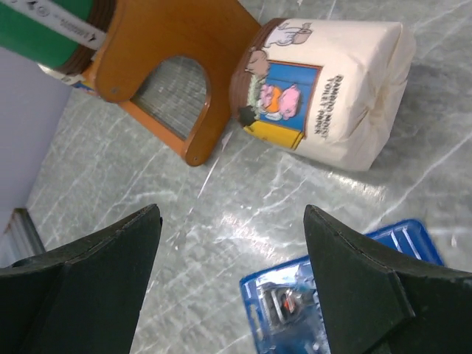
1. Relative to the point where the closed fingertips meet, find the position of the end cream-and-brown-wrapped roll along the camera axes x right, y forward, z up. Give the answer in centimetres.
(5.9, 4.9, 8.0)
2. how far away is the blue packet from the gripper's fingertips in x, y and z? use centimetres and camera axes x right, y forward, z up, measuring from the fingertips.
(4.3, 14.2, -10.2)
